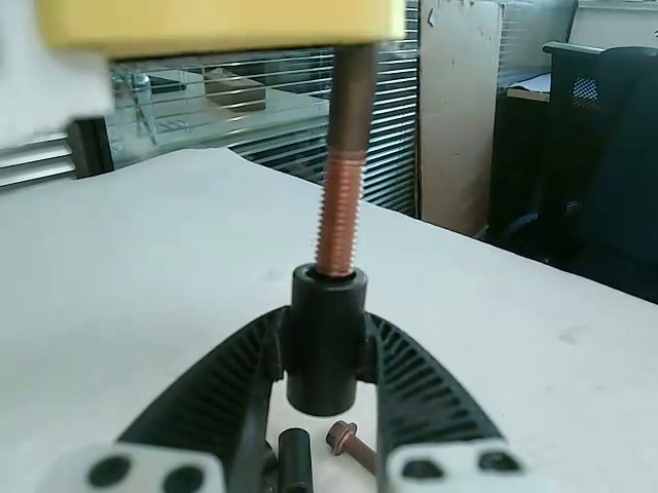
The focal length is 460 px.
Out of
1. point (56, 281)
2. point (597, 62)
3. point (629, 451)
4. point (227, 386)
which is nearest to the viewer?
point (227, 386)

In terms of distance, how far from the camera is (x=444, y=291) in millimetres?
442

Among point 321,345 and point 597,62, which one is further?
point 597,62

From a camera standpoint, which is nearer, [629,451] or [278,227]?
[629,451]

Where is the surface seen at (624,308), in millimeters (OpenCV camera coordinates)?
(260, 56, 423)

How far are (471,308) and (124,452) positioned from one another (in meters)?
0.375

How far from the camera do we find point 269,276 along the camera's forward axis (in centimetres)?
47.6

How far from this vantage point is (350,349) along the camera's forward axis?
0.125 meters

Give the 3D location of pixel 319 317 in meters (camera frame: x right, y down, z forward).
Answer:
(-0.005, 0.018, 0.120)

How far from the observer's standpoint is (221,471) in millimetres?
74

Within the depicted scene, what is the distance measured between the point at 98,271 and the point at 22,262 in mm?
88

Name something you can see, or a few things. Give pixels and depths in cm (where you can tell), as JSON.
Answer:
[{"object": "loose bolt", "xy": [348, 441], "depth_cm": 27.8}, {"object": "loose sleeve", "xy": [297, 460]}, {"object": "black sleeve", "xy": [324, 303], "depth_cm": 11.8}]

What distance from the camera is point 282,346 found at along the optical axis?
0.123 metres

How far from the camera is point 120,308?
0.418 metres

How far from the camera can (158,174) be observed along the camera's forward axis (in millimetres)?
739

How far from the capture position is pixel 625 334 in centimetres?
38.9

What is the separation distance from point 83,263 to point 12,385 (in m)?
0.178

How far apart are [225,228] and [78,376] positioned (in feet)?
0.872
